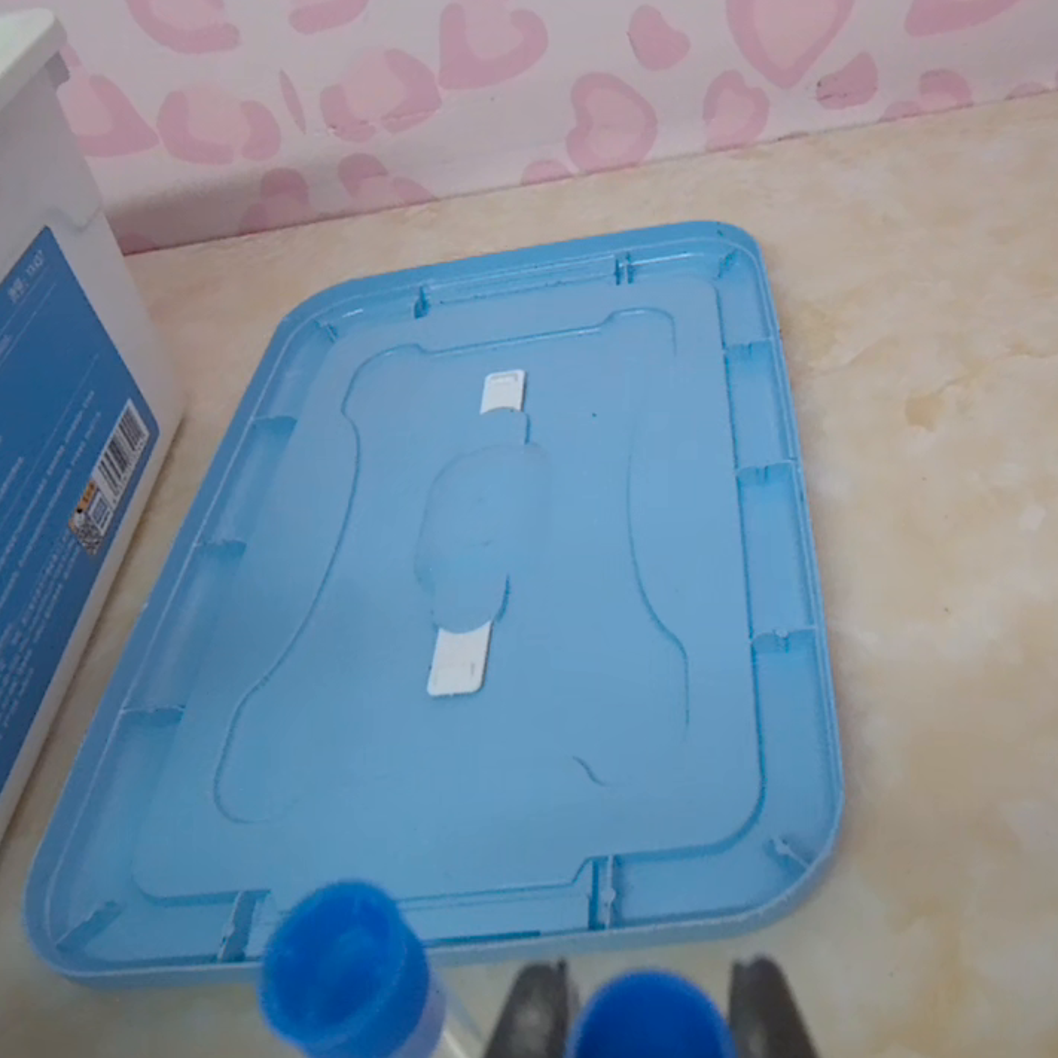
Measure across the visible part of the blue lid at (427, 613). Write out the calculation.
True size ≈ 25.1 cm
Edge pixels: (126, 650), (814, 566)
Size in pixels = √((814 - 126)² + (650 - 566)²) = 693 px
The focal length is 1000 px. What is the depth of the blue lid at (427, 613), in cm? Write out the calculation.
Depth = focal length · true size / size in pixels = 1000 · 25.1 / 693 = 36.2 cm
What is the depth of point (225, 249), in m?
0.62
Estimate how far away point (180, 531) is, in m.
0.40
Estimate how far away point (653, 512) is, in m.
0.37
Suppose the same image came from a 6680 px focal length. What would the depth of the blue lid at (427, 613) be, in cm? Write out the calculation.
Depth = focal length · true size / size in pixels = 6680 · 25.1 / 693 = 241.9 cm
